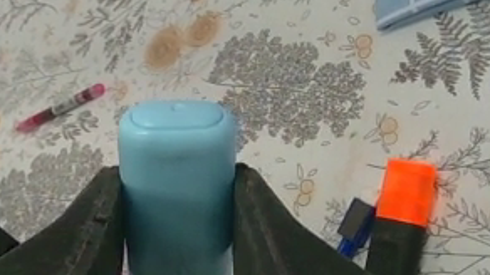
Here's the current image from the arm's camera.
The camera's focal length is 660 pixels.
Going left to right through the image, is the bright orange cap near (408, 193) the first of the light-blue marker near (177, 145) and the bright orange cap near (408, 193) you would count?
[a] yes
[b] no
[b] no
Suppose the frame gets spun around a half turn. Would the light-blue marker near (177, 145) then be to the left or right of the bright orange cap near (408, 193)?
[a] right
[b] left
[a] right
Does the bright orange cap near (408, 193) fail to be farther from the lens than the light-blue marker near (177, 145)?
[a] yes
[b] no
[b] no
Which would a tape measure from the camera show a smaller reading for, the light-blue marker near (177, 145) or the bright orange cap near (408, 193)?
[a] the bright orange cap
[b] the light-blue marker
[b] the light-blue marker
